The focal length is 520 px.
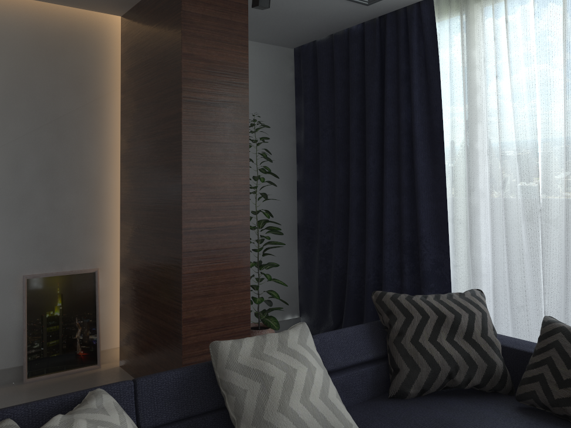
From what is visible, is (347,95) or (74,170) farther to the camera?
(347,95)

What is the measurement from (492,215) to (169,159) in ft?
6.61

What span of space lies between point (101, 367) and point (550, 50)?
11.8 feet

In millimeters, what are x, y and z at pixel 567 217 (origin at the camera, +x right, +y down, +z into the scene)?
(1533, 18, 2845)

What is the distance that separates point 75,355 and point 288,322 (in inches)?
70.5

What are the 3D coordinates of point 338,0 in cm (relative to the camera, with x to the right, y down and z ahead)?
(36, -147, 345)

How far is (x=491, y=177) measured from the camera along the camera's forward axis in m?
3.24

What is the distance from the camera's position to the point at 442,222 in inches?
138

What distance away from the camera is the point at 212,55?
3017mm

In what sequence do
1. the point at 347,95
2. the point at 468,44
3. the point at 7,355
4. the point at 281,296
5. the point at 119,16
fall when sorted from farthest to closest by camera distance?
1. the point at 281,296
2. the point at 347,95
3. the point at 119,16
4. the point at 7,355
5. the point at 468,44

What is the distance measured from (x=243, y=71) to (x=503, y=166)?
169 cm

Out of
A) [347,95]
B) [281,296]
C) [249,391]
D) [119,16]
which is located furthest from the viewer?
[281,296]

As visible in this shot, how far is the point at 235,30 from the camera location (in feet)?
10.2

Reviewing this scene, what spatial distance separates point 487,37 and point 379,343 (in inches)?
80.0

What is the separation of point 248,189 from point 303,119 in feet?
5.17

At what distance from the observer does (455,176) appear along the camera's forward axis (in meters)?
3.45

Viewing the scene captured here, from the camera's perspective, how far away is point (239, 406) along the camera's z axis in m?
1.85

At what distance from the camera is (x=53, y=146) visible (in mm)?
3603

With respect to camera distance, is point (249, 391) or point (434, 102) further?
point (434, 102)

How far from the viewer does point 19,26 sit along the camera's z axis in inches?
135

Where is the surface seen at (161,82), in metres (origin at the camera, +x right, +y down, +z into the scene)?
(-0.76, -0.81, 3.13)

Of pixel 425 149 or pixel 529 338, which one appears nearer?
pixel 529 338

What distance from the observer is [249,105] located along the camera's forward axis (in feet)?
14.5
